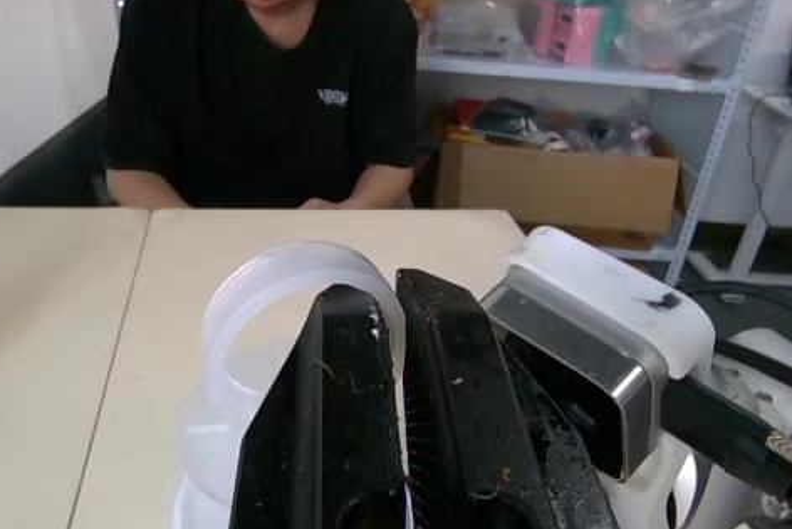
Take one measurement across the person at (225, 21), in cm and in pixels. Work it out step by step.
Physical span ≈ 42.9 cm
Opposite edges: (119, 21), (415, 21)
Apparent span = 415 - 119 = 296 px
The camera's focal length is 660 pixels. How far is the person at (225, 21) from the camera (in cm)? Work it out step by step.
Distance from the camera = focal length · physical span / apparent span = 660 · 42.9 / 296 = 95.7 cm
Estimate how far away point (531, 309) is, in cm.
14.4
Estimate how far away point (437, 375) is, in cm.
7.1
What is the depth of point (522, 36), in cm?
164.4
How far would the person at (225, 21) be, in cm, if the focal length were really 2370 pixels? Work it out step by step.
Distance from the camera = focal length · physical span / apparent span = 2370 · 42.9 / 296 = 343.5 cm
